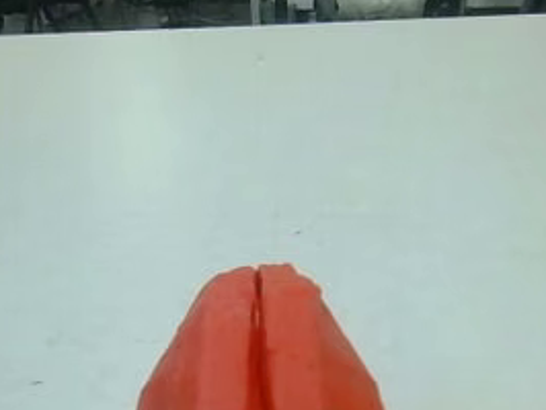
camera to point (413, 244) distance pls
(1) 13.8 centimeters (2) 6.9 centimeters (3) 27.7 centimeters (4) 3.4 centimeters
(3) 27.7 centimeters

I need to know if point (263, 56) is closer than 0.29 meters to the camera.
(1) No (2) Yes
(1) No

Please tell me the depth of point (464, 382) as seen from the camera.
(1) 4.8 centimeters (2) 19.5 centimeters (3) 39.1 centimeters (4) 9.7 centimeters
(2) 19.5 centimeters

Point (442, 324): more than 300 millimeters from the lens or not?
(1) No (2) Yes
(1) No

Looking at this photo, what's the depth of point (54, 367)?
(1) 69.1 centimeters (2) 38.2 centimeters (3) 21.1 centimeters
(3) 21.1 centimeters

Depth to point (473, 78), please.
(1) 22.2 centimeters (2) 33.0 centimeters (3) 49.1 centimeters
(3) 49.1 centimeters

